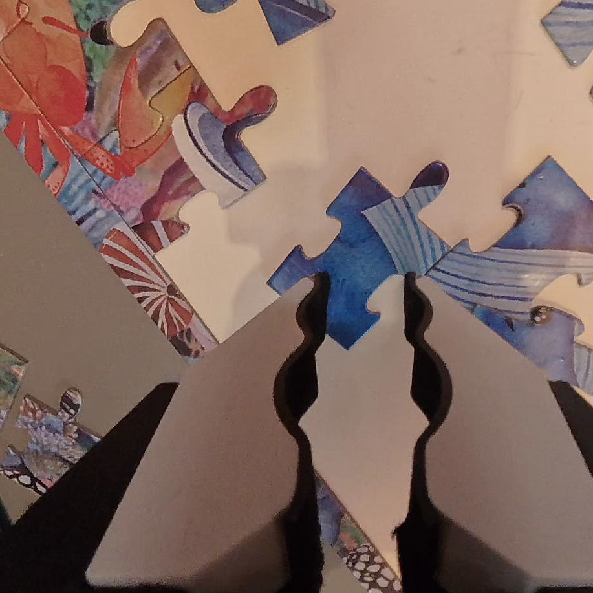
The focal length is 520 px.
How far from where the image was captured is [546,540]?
6.1cm

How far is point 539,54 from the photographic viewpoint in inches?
4.91

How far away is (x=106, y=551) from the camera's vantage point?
2.65 inches

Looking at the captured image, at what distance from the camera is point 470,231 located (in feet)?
0.476

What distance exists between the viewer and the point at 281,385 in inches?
3.65

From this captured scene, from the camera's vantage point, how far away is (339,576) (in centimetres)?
20.8

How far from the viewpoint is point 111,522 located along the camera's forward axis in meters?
0.071

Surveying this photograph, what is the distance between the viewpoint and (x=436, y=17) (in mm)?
129

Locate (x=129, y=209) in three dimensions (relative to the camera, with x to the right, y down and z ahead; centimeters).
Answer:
(-4.9, -2.6, 17.2)

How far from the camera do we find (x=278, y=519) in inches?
2.69
